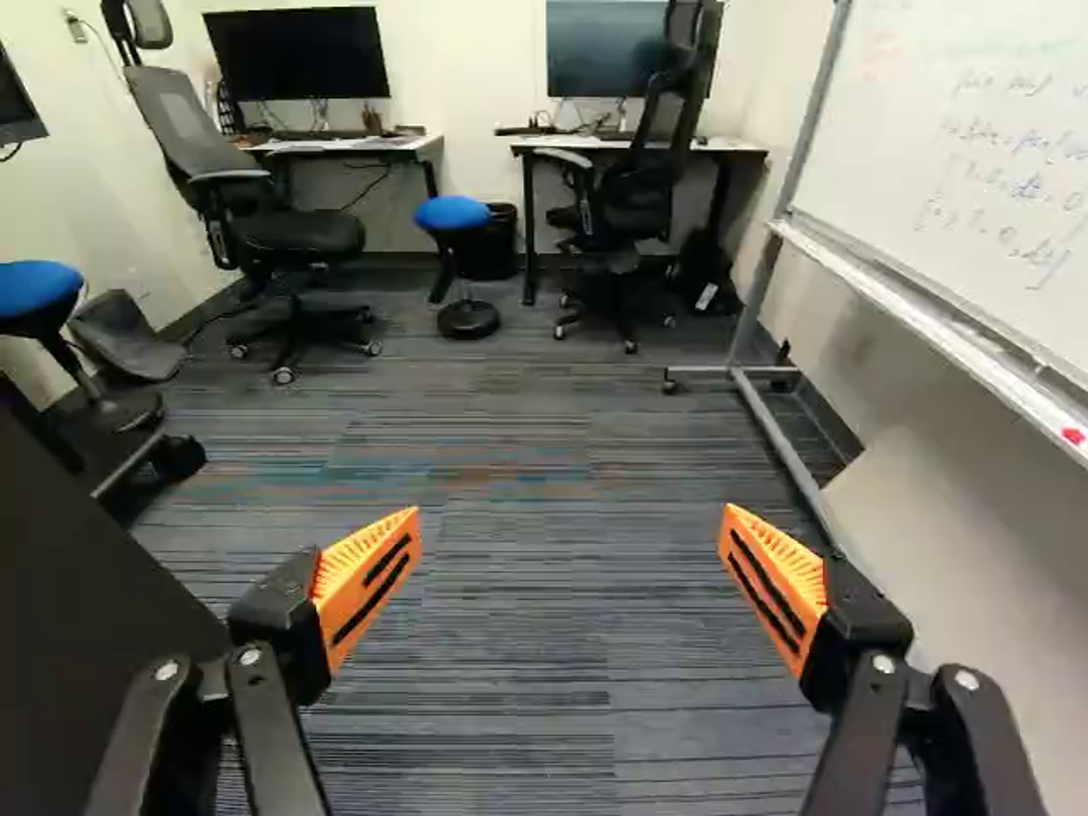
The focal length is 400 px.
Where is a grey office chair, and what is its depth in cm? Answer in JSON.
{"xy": [192, 128], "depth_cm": 143.0}
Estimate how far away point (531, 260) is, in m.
2.505
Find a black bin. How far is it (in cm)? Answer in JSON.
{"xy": [495, 242], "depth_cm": 246.4}
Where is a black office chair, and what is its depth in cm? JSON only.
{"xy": [655, 170], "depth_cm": 156.3}
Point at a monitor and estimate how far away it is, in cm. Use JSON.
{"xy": [298, 55], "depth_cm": 187.2}
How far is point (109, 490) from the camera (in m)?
1.045
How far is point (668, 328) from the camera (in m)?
2.153
